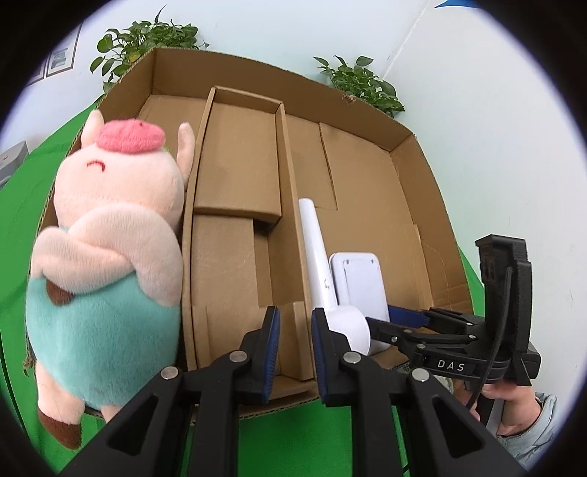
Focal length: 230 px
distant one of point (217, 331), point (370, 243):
point (370, 243)
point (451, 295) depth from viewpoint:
10.9 inches
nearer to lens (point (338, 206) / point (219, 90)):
point (219, 90)
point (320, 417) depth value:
6.5 inches
